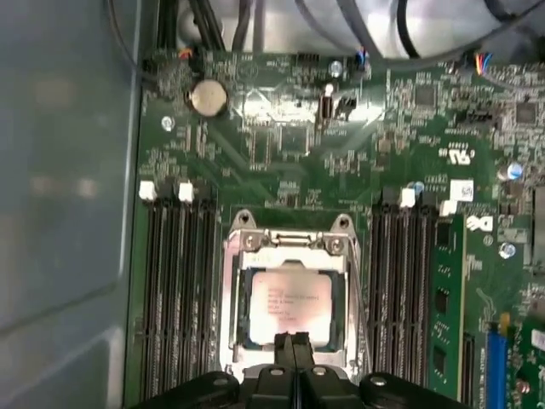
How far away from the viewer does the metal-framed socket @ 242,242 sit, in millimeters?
around 184 millimeters
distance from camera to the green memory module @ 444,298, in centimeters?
around 16.8 centimeters
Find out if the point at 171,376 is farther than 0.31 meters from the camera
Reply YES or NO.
NO
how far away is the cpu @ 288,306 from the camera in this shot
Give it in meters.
around 0.179 meters
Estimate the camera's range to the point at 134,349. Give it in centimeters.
around 18.6 centimeters
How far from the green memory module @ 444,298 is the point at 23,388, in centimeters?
around 18.0 centimeters
